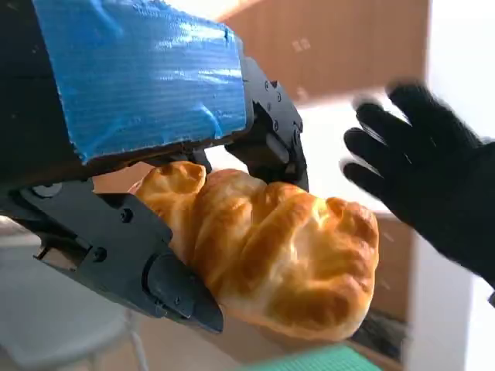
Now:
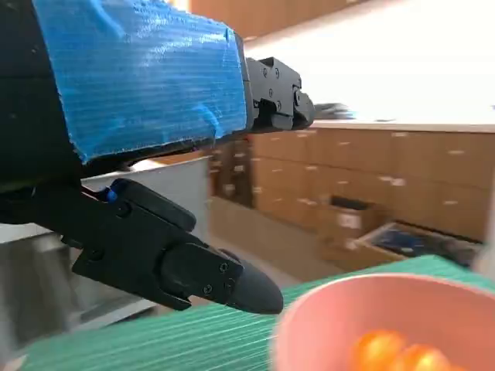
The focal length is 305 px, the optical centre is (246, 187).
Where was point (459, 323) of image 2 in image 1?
out of view
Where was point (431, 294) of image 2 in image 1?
out of view
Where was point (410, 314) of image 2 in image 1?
out of view
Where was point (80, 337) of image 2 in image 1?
out of view
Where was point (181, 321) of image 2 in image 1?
out of view
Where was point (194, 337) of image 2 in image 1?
out of view
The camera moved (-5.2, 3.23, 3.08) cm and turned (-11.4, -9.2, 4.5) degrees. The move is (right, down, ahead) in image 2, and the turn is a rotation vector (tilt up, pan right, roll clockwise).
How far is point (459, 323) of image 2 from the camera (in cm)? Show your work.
Match in image 1: out of view, so can't triangulate
Depth ≈ 25.5 cm
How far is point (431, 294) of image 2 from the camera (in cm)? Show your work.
Match in image 1: out of view, so can't triangulate
Depth ≈ 26.8 cm
